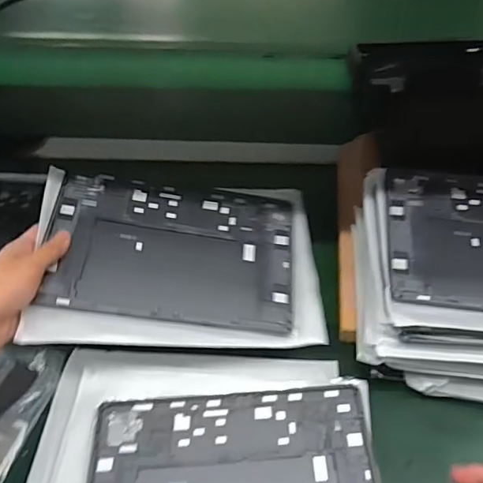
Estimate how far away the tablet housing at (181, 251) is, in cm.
51.7
